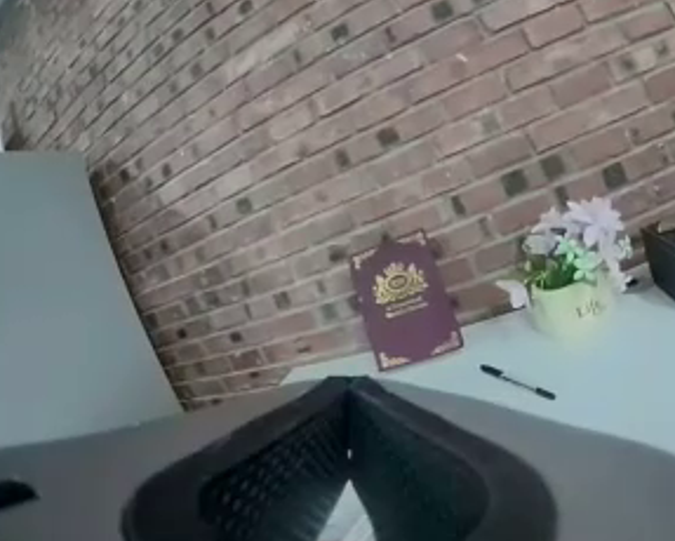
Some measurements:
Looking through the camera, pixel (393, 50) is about 56.7 cm away.
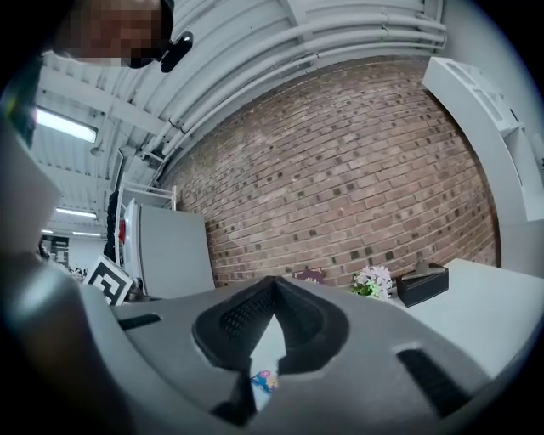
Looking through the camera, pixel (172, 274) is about 60.3 cm away.
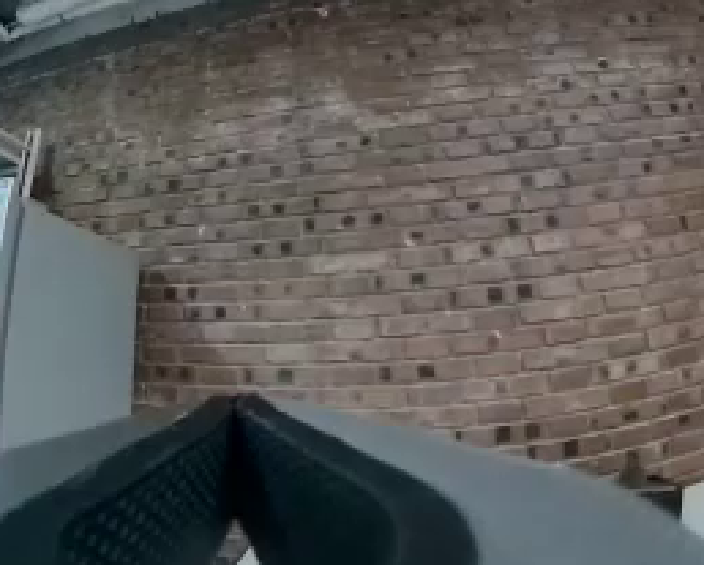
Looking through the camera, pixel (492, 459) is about 8.5 cm away.
